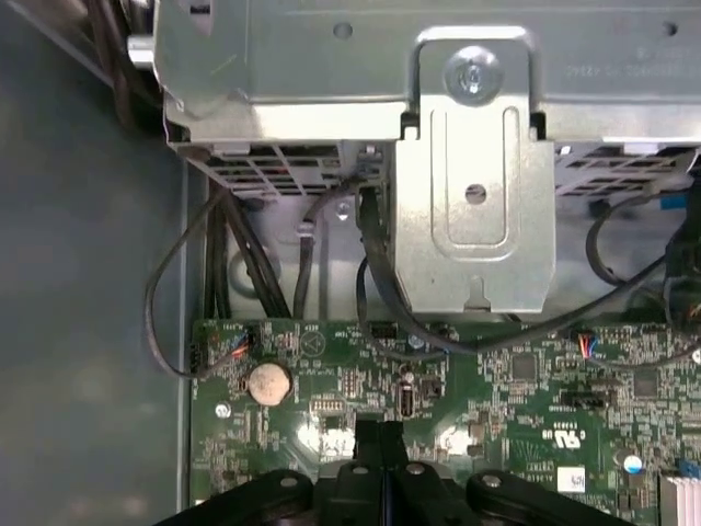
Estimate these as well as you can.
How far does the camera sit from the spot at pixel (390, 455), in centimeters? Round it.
12 cm
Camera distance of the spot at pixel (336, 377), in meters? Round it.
0.21 m
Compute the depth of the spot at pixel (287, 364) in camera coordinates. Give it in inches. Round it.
8 in
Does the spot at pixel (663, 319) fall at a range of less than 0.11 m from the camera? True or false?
false
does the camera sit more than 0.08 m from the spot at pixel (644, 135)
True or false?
true
